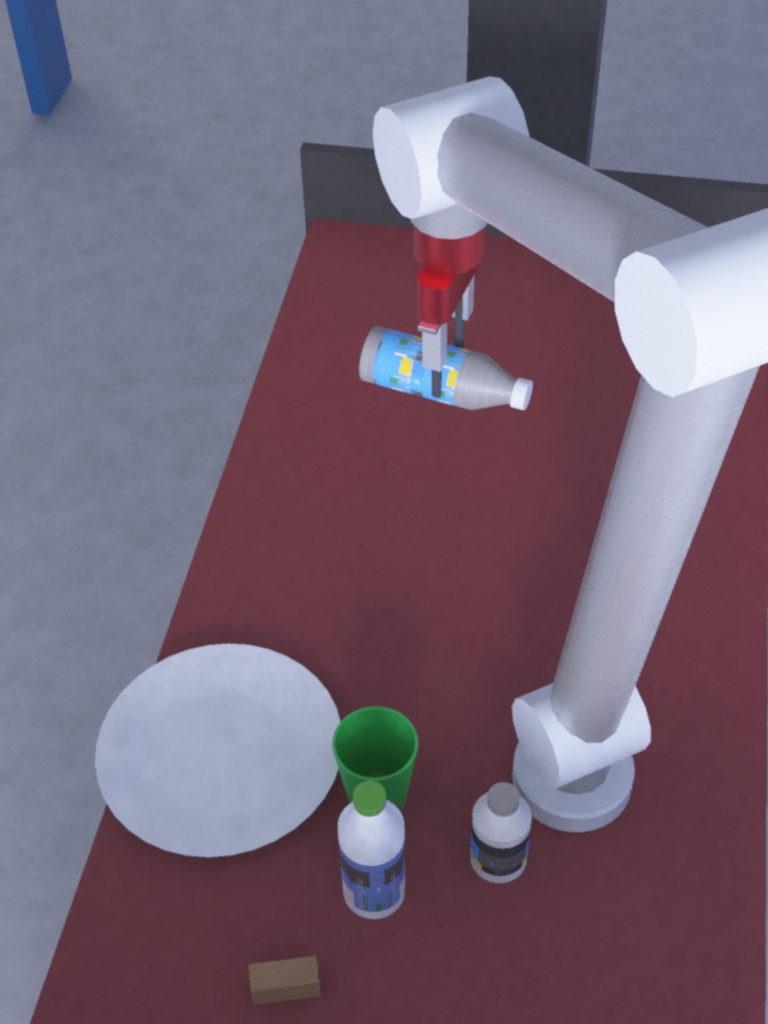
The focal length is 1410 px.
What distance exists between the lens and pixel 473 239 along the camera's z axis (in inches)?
49.43

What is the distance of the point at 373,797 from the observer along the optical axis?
1276 mm

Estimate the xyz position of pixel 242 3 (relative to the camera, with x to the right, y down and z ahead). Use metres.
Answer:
(-0.415, -1.493, 4.140)

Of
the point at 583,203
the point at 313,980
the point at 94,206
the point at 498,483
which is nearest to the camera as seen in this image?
the point at 583,203

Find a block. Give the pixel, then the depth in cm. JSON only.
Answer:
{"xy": [284, 980], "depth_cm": 132.3}

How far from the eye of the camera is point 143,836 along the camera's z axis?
4.712 feet

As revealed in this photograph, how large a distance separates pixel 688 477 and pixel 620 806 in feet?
1.804

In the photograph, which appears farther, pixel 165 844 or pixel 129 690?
pixel 129 690

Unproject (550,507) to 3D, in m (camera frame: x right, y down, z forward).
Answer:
(0.207, -0.006, 1.751)

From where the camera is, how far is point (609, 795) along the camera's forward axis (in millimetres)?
1444

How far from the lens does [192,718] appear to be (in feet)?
5.091

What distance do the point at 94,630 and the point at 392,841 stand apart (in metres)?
1.449

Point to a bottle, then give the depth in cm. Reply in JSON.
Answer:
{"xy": [500, 834], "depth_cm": 135.4}

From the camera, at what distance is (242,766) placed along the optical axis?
1.511 metres

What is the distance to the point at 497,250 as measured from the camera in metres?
2.086

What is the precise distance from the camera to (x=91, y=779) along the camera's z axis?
2430mm

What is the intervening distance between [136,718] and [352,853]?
0.349 metres

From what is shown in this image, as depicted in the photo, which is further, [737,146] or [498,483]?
[737,146]

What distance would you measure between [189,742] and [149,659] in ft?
3.561
